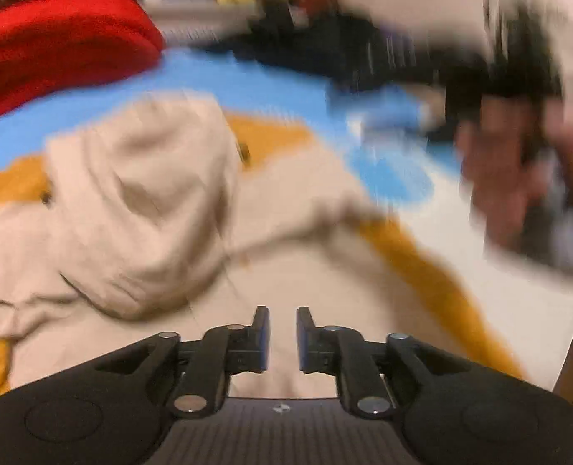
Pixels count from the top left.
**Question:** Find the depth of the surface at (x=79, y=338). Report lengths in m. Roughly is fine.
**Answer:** 0.22

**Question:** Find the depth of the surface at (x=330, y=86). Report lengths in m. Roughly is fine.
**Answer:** 0.85

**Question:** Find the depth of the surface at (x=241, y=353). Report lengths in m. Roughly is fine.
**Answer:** 0.09

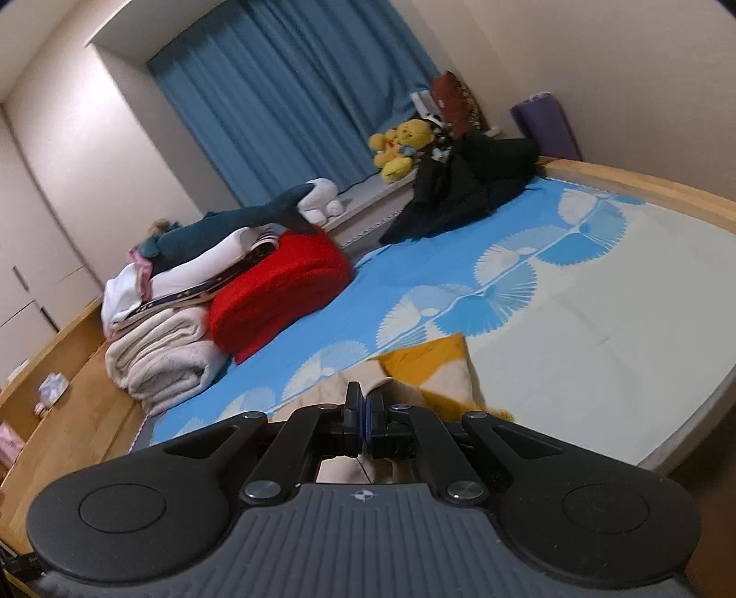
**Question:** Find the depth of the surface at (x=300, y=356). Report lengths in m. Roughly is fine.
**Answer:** 1.04

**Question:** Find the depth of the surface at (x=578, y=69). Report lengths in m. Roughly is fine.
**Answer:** 0.87

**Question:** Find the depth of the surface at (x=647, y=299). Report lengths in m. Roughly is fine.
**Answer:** 0.44

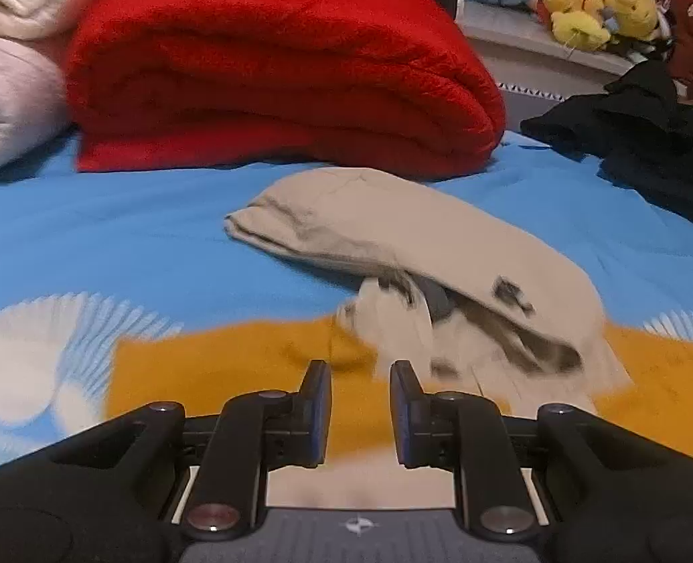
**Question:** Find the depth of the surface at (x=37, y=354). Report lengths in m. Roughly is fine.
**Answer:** 0.35

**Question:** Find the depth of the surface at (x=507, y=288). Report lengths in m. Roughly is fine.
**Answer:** 0.39

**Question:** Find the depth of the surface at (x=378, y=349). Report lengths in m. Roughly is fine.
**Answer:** 0.35

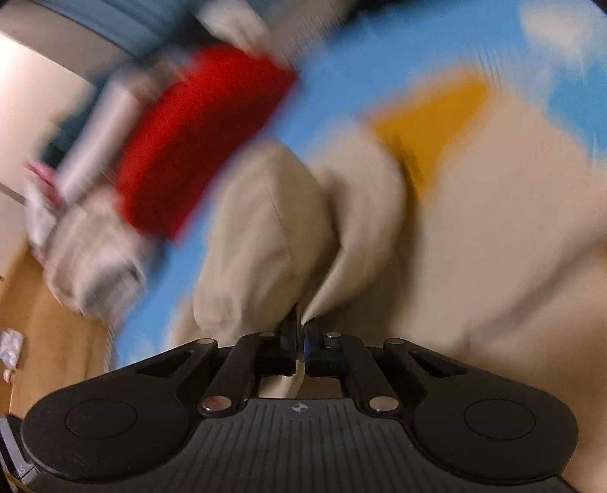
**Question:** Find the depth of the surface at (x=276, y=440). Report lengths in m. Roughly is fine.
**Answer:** 0.05

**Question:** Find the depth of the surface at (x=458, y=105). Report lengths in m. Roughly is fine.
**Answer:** 0.27

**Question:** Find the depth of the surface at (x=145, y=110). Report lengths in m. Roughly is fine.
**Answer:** 0.58

